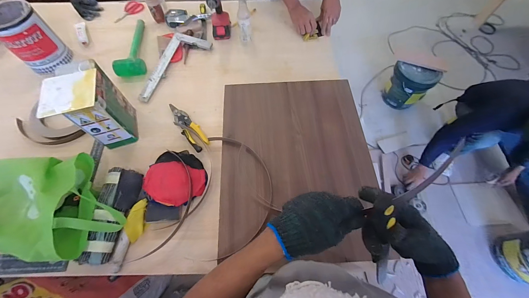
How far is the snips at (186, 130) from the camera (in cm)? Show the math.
Edge pixels: (169, 106), (201, 146)
Actual size ≈ 17.8 cm
Size in pixels = sqrt((201 - 169)^2 + (146 - 106)^2) = 51 px
Focal length ≈ 230 px
Depth = focal length * actual size / size in pixels = 230 * 17.8 / 51 = 80.3 cm
